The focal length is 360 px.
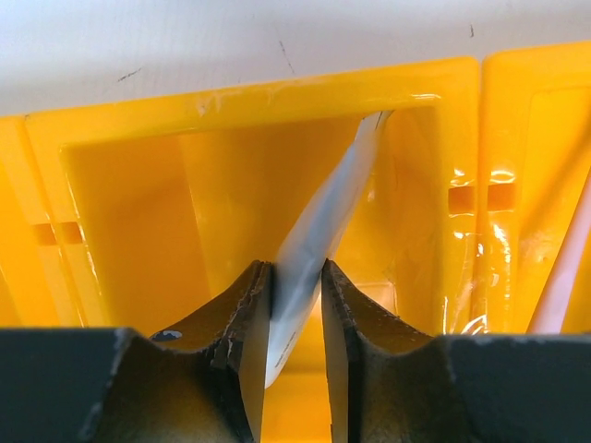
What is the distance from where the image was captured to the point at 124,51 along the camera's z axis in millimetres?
162

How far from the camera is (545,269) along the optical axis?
168mm

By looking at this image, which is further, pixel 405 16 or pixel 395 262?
pixel 395 262

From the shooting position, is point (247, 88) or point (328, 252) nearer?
point (247, 88)

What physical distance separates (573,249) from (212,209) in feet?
0.539

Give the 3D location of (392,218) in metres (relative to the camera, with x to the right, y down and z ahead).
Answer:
(0.045, -0.003, 0.169)

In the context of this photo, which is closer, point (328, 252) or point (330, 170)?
point (328, 252)

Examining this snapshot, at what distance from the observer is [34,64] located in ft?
0.549

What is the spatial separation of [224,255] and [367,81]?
11.7 centimetres

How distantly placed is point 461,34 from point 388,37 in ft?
0.097

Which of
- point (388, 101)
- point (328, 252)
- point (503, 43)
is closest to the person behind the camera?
point (388, 101)

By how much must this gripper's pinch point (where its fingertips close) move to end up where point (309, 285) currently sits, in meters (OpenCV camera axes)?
(0.005, 0.003, -0.022)

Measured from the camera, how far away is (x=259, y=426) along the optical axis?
0.109 metres

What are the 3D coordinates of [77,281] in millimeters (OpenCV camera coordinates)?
(-65, 17, 107)

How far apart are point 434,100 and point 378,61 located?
0.263ft

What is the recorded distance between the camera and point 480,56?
15.0cm

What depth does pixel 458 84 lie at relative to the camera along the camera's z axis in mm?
84

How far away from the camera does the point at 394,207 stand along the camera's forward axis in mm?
165

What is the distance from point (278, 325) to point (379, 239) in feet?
0.232

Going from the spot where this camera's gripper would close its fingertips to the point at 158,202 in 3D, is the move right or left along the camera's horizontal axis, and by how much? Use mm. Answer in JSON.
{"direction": "left", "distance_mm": 54}

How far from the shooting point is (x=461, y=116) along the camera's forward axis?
0.085 metres

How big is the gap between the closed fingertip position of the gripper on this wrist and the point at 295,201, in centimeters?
3.6

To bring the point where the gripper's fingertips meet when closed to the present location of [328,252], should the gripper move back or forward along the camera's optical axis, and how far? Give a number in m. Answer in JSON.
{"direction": "back", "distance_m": 0.024}

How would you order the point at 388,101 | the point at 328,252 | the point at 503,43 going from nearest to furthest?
the point at 388,101 → the point at 328,252 → the point at 503,43

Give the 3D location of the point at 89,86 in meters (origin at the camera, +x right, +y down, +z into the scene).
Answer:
(-0.097, -0.065, 0.168)

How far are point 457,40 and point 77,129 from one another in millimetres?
146

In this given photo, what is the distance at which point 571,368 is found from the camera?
3.1 centimetres
